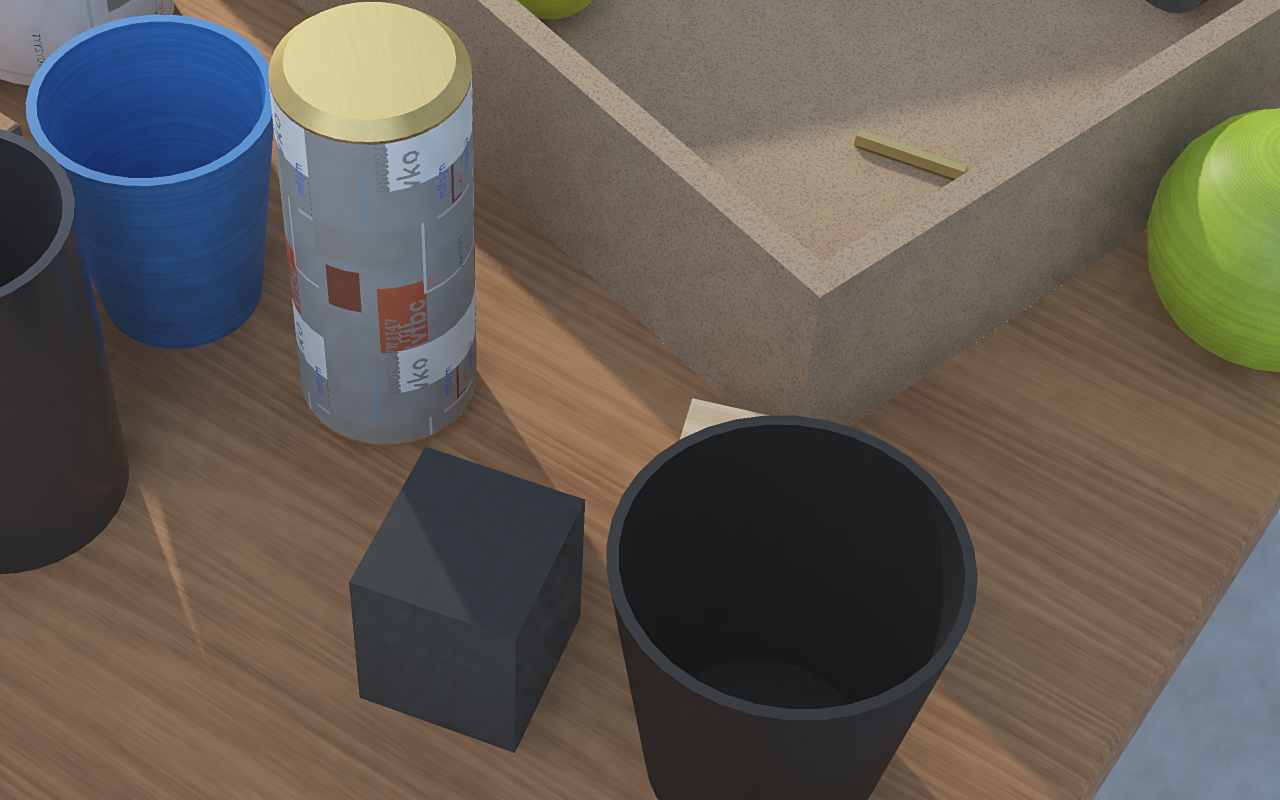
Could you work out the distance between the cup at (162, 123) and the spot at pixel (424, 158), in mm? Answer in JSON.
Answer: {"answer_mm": 143}
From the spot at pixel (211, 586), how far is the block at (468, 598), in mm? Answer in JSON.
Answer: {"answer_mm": 102}
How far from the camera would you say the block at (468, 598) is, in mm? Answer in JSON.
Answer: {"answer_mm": 596}
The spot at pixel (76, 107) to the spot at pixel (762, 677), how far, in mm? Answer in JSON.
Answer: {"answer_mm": 263}
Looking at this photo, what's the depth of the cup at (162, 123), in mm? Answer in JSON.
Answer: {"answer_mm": 714}
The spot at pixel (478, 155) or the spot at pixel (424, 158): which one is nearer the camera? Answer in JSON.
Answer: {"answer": "spot at pixel (424, 158)"}
